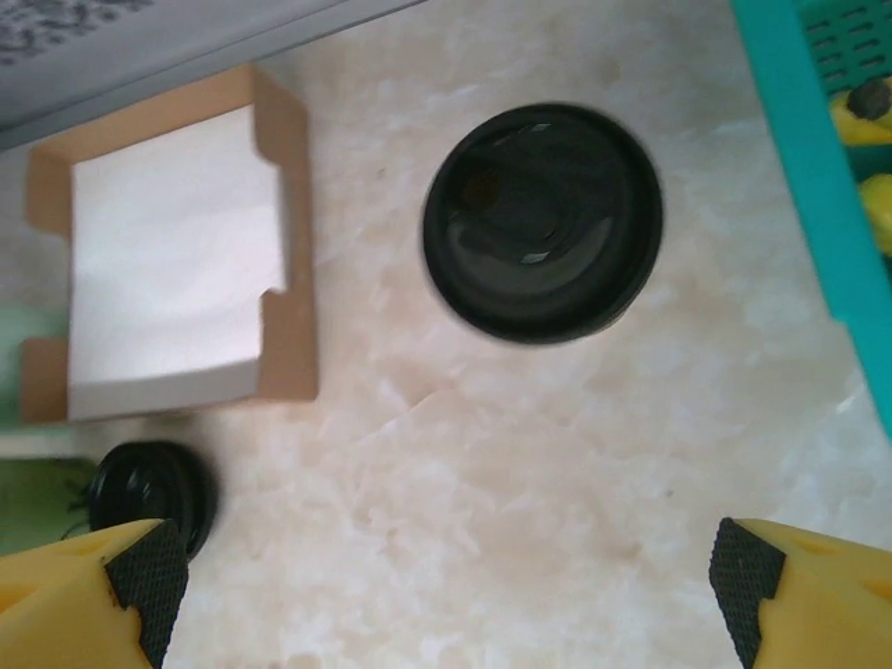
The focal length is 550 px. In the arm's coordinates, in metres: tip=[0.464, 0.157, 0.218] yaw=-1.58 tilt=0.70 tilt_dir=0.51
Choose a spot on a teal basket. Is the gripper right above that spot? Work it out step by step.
Teal basket: at (802, 154)
Where the gripper would land: (603, 461)
Offset right in the picture ≈ 0.079 m
Offset up in the picture ≈ 0.105 m
Picture right, in the arm's axes = (cos(yaw), sin(yaw)) = (cos(-1.58), sin(-1.58)) = (-0.009, -1.000)
Picture up, in the arm's axes = (-sin(yaw), cos(yaw)) = (1.000, -0.009)
Move = offset right · picture right + offset up · picture up = 0.079 · (-0.009, -1.000) + 0.105 · (1.000, -0.009) = (0.104, -0.080) m
Goal = tip + move = (0.464, 0.157) + (0.104, -0.080) = (0.568, 0.077) m
Length of the move = √(0.104² + (-0.080)²) = 0.131 m
Lined up (within 0.02 m)? 0.131 ≥ 0.02, so no
